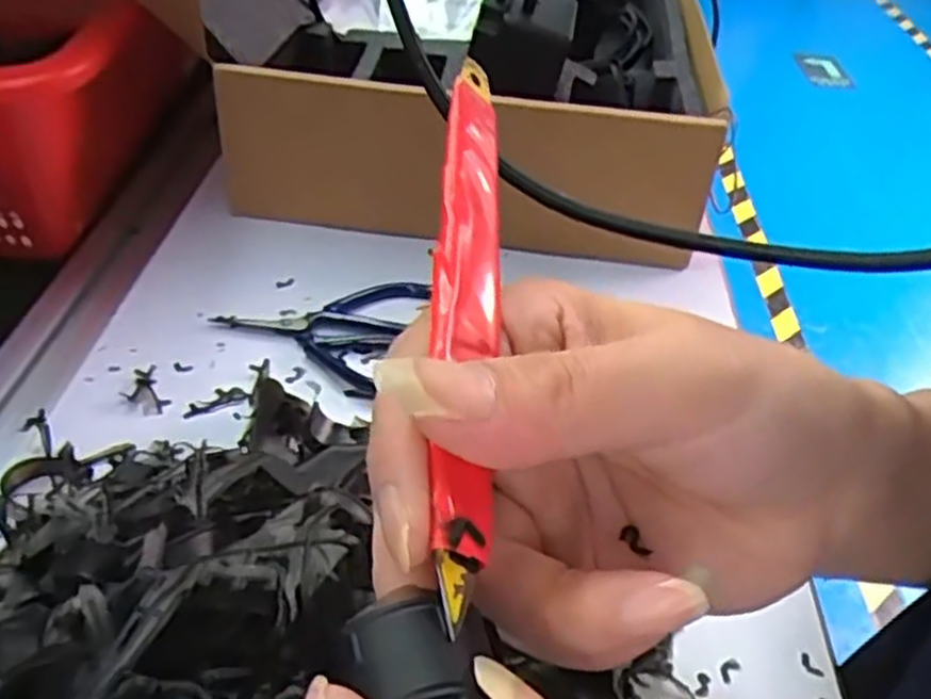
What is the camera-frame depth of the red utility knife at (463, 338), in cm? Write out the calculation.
Opposite edges: (478, 66), (451, 640)
Actual size parallel to the image plane ≈ 10.9 cm
Apparent size = √((478 − 451)² + (640 − 66)²) = 575 px
Focal length ≈ 850 px
Depth = focal length × actual size ÷ apparent size = 850 × 10.9 ÷ 575 = 16.1 cm
